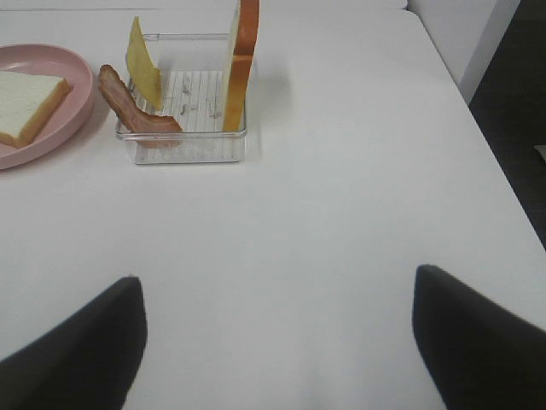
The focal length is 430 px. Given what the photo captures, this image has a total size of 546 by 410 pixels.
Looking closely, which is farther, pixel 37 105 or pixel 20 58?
pixel 20 58

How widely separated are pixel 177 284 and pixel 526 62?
210.9 centimetres

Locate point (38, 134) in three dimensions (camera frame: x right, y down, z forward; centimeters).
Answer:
(-26.5, -6.2, 48.7)

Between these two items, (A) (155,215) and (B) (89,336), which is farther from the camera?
(A) (155,215)

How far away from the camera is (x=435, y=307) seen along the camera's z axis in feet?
0.348

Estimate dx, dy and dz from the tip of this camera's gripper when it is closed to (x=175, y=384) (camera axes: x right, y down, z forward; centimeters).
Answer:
(-7.4, 11.7, 20.6)

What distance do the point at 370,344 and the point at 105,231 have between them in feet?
0.864

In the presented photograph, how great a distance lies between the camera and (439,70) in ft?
1.946

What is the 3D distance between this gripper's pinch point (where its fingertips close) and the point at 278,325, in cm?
25.1

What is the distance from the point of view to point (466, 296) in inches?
3.83

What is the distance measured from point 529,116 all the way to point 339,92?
1506mm

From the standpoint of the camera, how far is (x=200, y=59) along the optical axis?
572 millimetres

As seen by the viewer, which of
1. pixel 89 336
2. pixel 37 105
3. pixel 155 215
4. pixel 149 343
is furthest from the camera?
pixel 37 105

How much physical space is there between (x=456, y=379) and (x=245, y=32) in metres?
0.378

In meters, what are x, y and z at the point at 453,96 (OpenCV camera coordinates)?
(0.235, -0.122, 0.559)

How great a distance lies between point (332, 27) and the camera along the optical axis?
2.156 feet

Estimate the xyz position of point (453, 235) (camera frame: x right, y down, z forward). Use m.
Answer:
(0.177, 0.045, 0.420)

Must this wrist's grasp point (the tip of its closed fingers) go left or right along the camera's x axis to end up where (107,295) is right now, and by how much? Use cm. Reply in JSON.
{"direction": "left", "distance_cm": 4.0}

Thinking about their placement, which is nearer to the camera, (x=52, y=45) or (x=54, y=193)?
(x=54, y=193)

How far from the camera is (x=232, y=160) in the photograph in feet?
1.543

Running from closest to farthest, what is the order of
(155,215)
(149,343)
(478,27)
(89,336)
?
1. (89,336)
2. (149,343)
3. (155,215)
4. (478,27)

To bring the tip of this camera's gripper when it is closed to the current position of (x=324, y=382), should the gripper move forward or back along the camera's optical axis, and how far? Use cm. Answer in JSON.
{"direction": "forward", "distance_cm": 20.9}

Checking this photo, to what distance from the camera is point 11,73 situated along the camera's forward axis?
1.751 ft

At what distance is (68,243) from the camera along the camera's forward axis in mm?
404

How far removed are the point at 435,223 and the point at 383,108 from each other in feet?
0.584

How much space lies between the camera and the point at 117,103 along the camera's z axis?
435mm

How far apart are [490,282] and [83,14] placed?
0.658 meters
